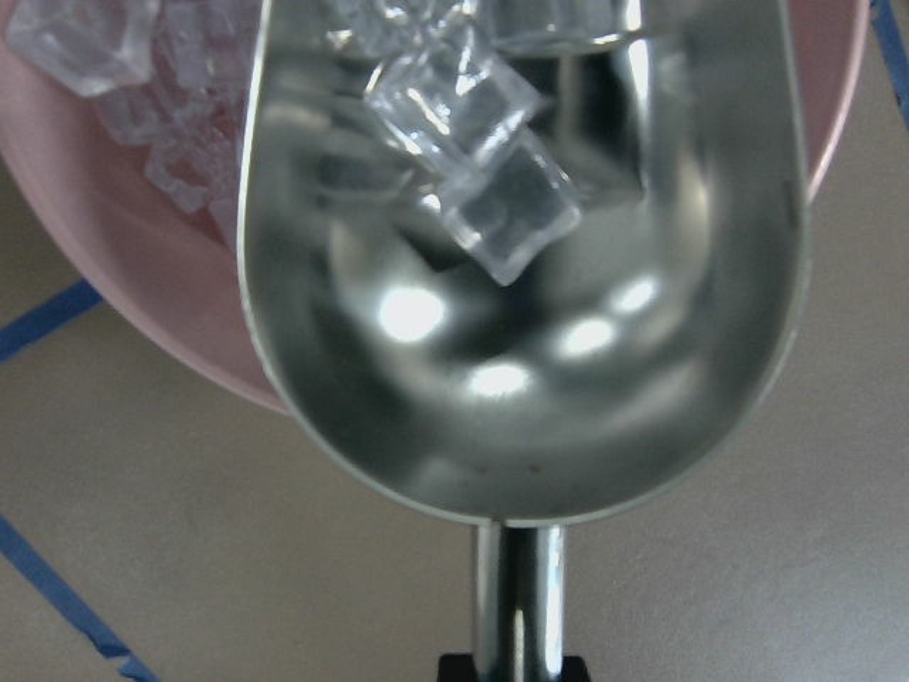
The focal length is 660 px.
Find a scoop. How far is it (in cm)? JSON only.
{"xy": [529, 408], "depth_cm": 11.9}
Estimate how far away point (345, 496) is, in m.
0.27
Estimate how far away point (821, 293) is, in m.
0.28
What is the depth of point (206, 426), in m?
0.25
